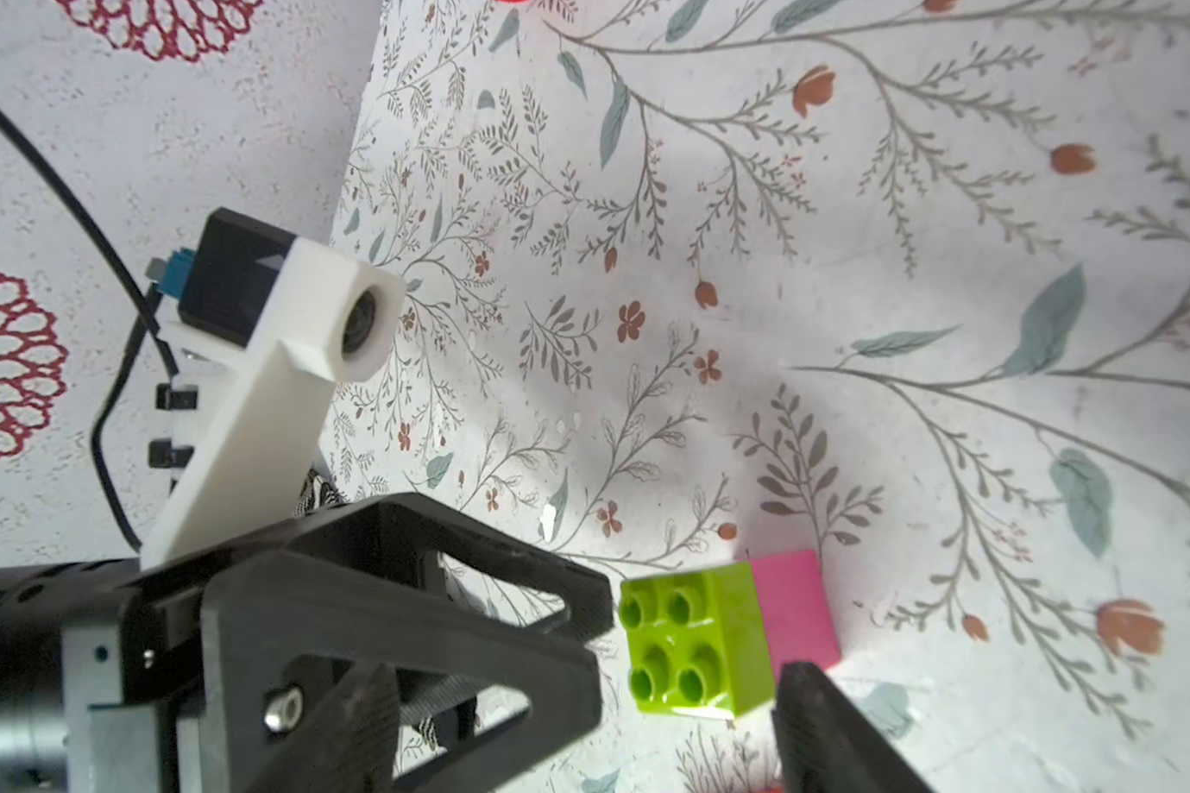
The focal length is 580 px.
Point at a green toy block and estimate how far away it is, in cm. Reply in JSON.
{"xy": [691, 618], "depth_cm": 14.5}
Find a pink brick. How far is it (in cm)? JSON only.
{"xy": [795, 610], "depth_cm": 16.5}
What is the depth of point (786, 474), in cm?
19.4
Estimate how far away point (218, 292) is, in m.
0.147
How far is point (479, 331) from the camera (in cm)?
33.8
